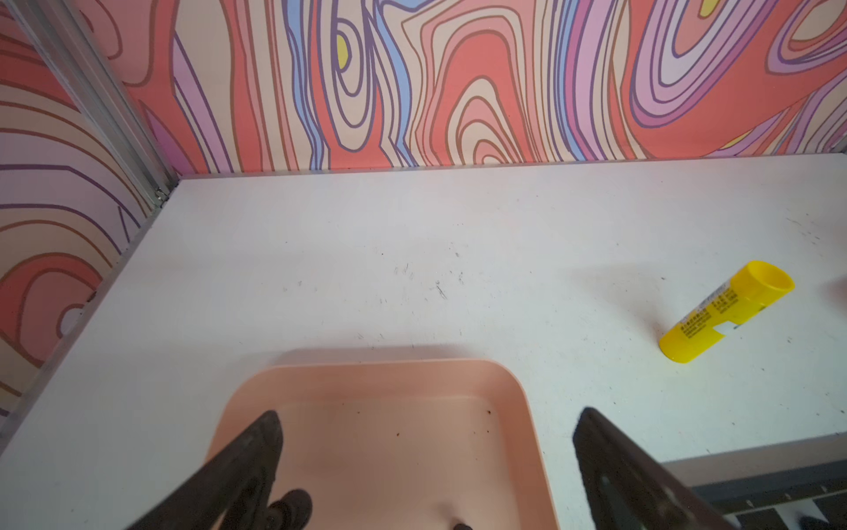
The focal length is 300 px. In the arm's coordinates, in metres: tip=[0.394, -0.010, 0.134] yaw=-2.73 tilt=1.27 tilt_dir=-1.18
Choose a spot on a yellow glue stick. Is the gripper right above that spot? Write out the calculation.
Yellow glue stick: at (760, 284)
Where the gripper would land: (411, 508)
Offset right in the image: about 0.222 m
Offset up in the image: about 0.093 m
Image right, in the arm's axes = (cos(yaw), sin(yaw)) = (cos(-2.73), sin(-2.73)) = (-0.916, -0.400)
Image up, in the arm's axes = (-sin(yaw), cos(yaw)) = (0.400, -0.916)
Move = offset right * image right + offset up * image up = 0.222 * (-0.916, -0.400) + 0.093 * (0.400, -0.916) = (-0.166, -0.174) m
Goal = tip + move = (0.394, -0.010) + (-0.166, -0.174) = (0.228, -0.184) m
Length of the move = sqrt((-0.166)^2 + (-0.174)^2) = 0.240 m
Lined up (within 0.02 m)? 0.240 >= 0.02, so no
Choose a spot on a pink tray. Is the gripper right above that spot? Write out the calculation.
Pink tray: at (410, 446)
Where the gripper would land: (411, 508)
Offset right in the image: about -0.001 m
Offset up in the image: about 0.031 m
Image right, in the arm's axes = (cos(yaw), sin(yaw)) = (cos(-2.73), sin(-2.73)) = (-0.916, -0.400)
Image up, in the arm's axes = (-sin(yaw), cos(yaw)) = (0.400, -0.916)
Move = offset right * image right + offset up * image up = -0.001 * (-0.916, -0.400) + 0.031 * (0.400, -0.916) = (0.013, -0.028) m
Goal = tip + move = (0.394, -0.010) + (0.013, -0.028) = (0.407, -0.038) m
Length of the move = sqrt(0.013^2 + (-0.028)^2) = 0.031 m
Lined up (within 0.02 m)? 0.031 >= 0.02, so no
